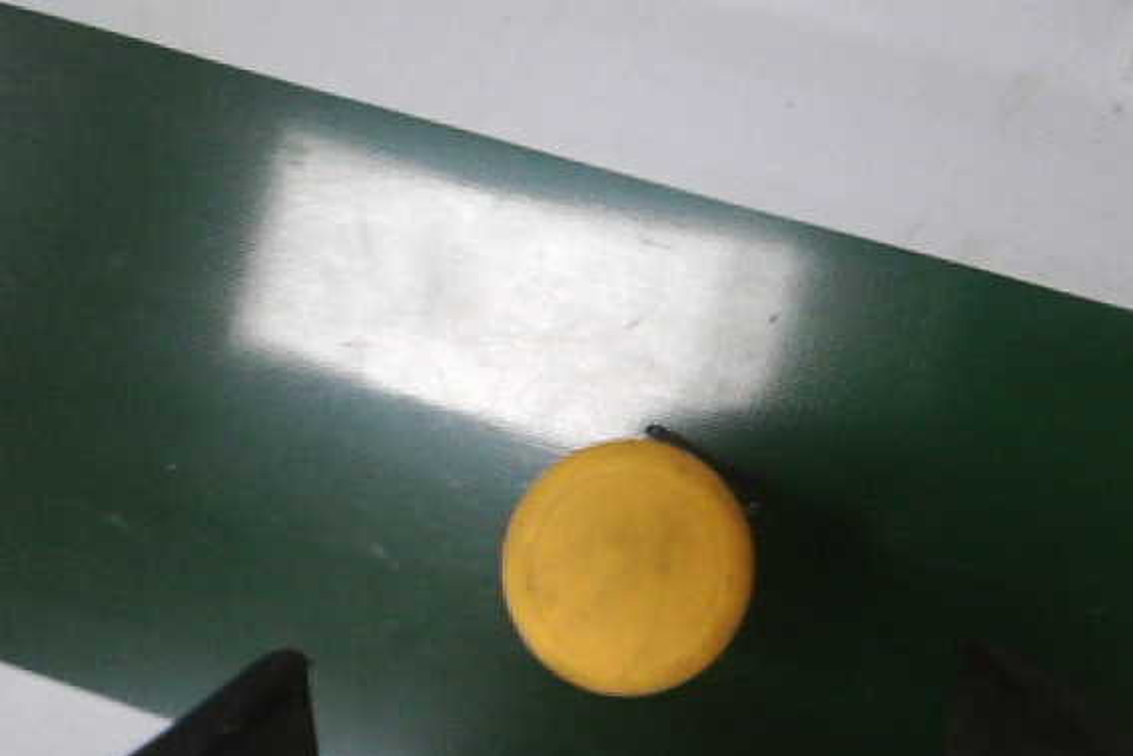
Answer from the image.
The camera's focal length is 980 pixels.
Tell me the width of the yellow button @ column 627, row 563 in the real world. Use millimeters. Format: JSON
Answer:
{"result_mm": 38}
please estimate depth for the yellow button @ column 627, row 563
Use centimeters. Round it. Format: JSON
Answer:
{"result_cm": 15}
